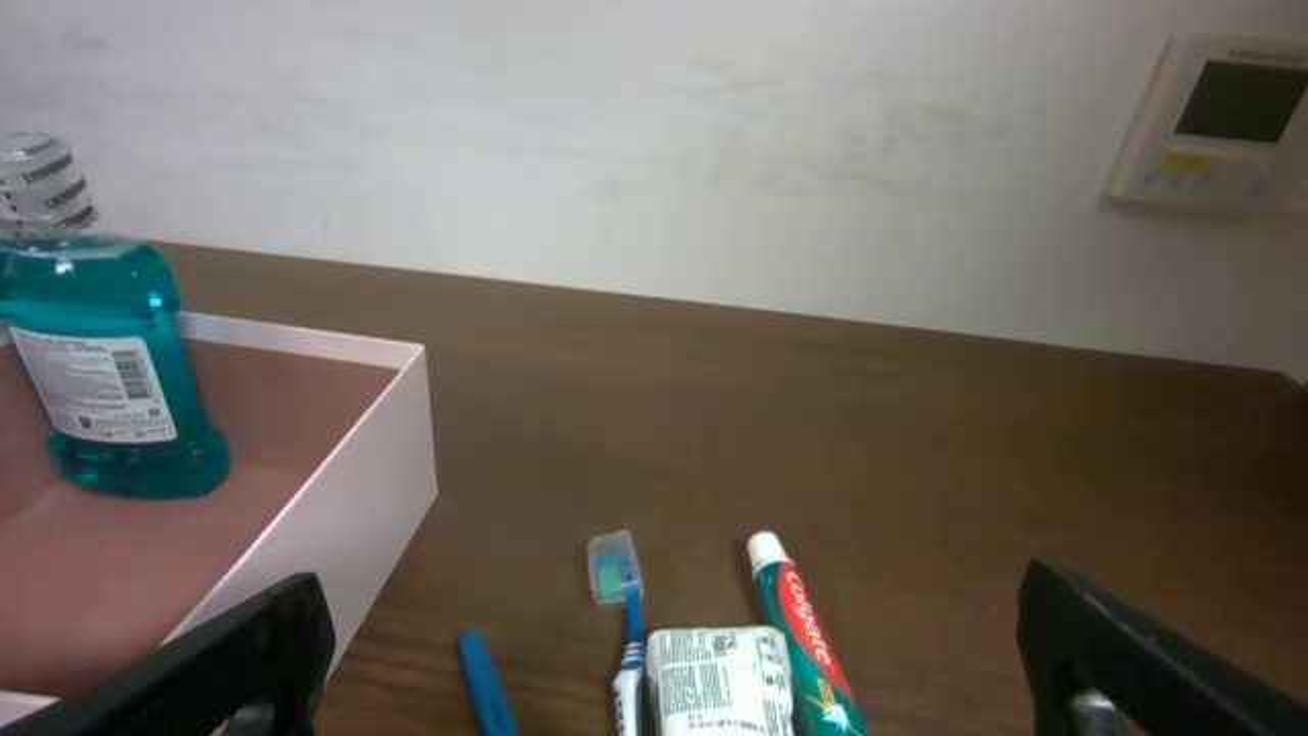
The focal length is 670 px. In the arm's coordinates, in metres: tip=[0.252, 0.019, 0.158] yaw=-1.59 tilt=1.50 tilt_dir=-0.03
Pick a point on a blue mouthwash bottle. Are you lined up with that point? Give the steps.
Blue mouthwash bottle: pixel (88, 287)
Going straight down, the gripper lands: below the picture
Offset right in the picture ≈ -0.232 m
Offset up in the picture ≈ 0.191 m
Picture right, in the arm's axes = (cos(yaw), sin(yaw)) = (cos(-1.59), sin(-1.59)) = (-0.019, -1.000)
Picture up, in the arm's axes = (-sin(yaw), cos(yaw)) = (1.000, -0.019)
Move = offset right * picture right + offset up * picture up = -0.232 * (-0.019, -1.000) + 0.191 * (1.000, -0.019) = (0.195, 0.228) m
New position = tip + move = (0.252, 0.019) + (0.195, 0.228) = (0.447, 0.247) m
Length of the move = sqrt(0.195^2 + 0.228^2) = 0.300 m
Lined up (within 0.02 m)? 0.300 >= 0.02, so no
